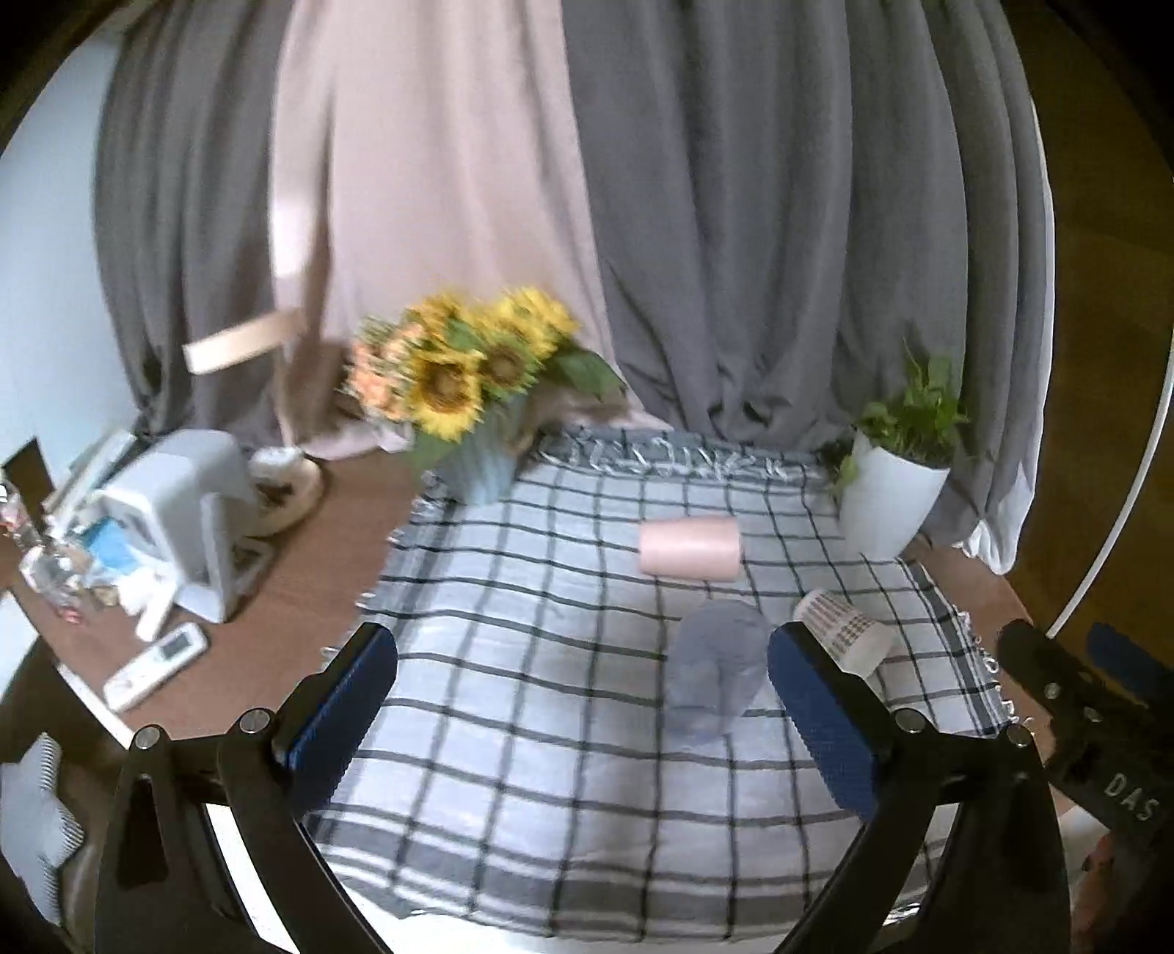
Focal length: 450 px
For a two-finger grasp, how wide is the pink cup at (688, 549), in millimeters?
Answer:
66 millimeters
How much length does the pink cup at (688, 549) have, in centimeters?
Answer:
10.9 centimeters
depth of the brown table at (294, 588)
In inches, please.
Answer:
17.7 inches
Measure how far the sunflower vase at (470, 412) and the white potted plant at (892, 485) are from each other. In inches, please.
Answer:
19.1 inches
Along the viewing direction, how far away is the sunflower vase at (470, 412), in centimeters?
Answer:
42.4 centimeters
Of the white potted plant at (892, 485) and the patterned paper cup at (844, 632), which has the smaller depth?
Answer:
the patterned paper cup
